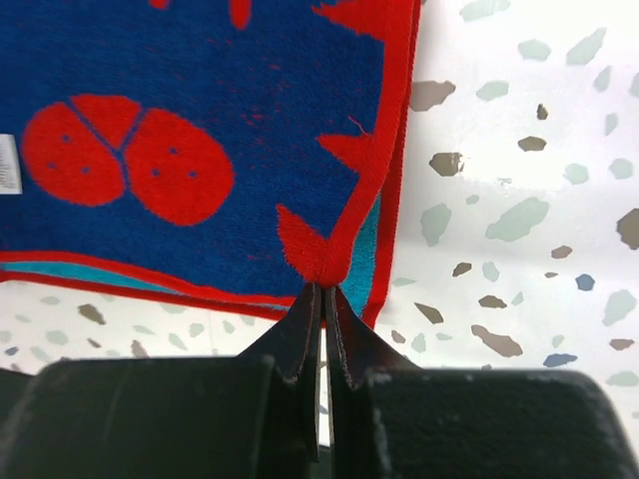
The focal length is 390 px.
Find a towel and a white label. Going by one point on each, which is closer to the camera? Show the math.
Towel: pixel (210, 145), depth ≈ 17.8 cm
White label: pixel (10, 165), depth ≈ 20.1 cm
Depths: 17.8 < 20.1
Closer: towel
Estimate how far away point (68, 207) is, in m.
0.210
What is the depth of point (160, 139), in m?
0.181
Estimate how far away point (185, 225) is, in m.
0.200
